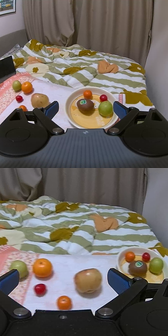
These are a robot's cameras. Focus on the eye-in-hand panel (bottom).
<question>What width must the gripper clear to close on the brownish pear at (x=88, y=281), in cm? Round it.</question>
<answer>7</answer>
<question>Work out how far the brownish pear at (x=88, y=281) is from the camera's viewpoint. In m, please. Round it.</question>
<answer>0.33</answer>
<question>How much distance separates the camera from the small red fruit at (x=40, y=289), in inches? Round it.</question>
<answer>14</answer>
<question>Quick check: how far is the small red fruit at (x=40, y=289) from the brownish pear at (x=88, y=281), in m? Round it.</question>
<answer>0.13</answer>
